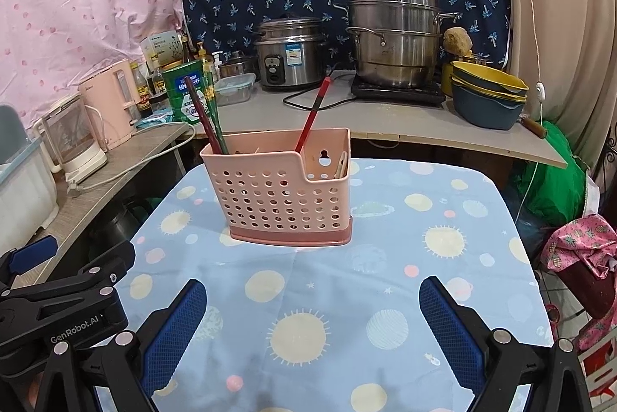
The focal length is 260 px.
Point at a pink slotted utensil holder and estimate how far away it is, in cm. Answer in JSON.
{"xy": [277, 196], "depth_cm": 32.6}
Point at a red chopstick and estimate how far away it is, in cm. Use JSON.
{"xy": [327, 80], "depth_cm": 27.9}
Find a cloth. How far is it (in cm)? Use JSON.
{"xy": [312, 365], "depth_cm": 24.1}
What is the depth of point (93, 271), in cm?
9.9
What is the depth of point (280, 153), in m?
0.283
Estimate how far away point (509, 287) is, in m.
0.269
